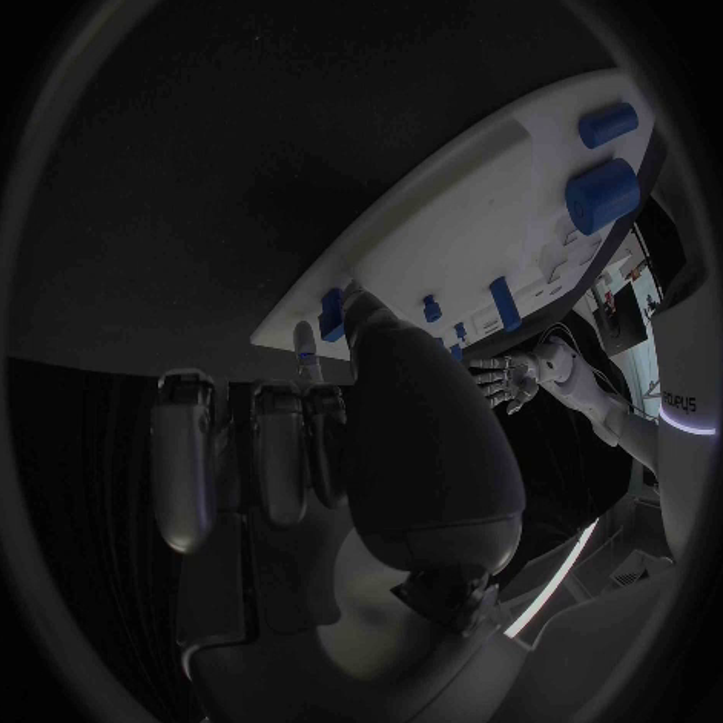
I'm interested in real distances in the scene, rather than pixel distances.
- Determine the distance from point (224,240) to point (530,295).
- Around 33.9 centimeters, point to point.
- Determine the distance from point (475,235) to point (511,223).
- Around 3.0 centimeters, point to point.
- Determine the distance from point (511,269) to point (289,321).
- Around 19.8 centimeters, point to point.
- Verify: point (224,240) has smaller depth from the camera than point (511,269). True or false?
- True.
- Checking: how far is point (518,320) from my camera right now?
- Somewhere near 14.8 centimeters.
- Estimate how far from the lens point (475,235) is.
- It's 10.6 centimeters away.
